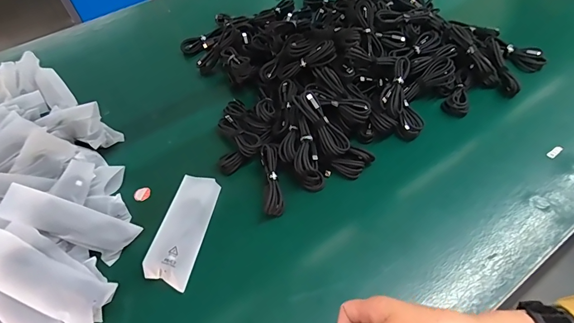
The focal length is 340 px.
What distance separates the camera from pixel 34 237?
1.347ft

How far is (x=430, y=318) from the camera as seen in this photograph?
0.28m

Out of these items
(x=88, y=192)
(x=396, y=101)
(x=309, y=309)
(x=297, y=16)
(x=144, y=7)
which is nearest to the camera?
(x=309, y=309)

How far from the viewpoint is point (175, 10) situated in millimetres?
876

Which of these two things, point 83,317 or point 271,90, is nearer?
point 83,317

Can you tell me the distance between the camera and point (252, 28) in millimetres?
710

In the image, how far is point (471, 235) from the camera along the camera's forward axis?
452mm

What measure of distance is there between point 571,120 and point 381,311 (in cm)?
49.2

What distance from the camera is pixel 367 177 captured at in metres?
0.53

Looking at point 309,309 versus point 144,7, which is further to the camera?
point 144,7

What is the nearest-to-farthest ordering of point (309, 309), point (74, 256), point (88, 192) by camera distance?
point (309, 309) → point (74, 256) → point (88, 192)

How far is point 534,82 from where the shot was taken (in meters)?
0.61

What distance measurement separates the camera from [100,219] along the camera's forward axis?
17.79 inches

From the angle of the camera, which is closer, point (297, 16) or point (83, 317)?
point (83, 317)

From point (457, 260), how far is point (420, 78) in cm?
31.5

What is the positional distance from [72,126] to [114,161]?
91mm

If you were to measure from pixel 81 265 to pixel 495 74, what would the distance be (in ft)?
2.35

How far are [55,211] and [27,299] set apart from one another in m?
0.11

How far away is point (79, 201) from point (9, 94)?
1.115 ft

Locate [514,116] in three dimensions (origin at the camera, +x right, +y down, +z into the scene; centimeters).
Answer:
(37.0, -7.3, 56.0)

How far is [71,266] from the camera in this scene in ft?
1.35

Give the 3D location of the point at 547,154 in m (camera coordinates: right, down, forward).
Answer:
(0.401, -0.011, 0.530)

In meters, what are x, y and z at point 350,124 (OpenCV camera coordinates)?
(0.102, -0.060, 0.551)
